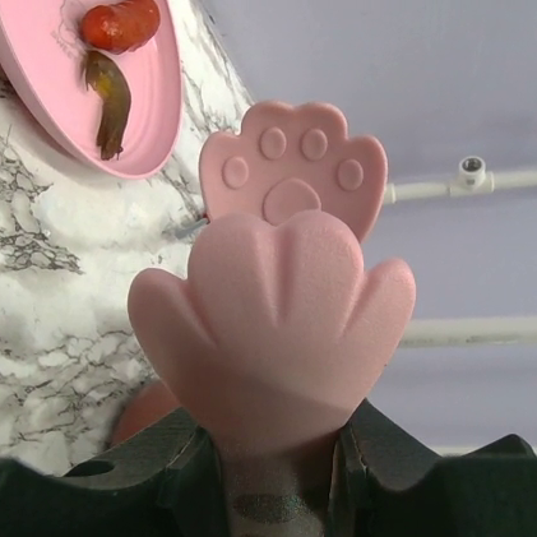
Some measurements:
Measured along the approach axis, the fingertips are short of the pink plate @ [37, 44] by 22.4 cm.
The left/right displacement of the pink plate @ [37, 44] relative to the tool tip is 15.0 cm left.
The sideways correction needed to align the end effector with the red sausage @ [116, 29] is 11.8 cm left.
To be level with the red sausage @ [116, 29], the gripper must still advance 27.1 cm.
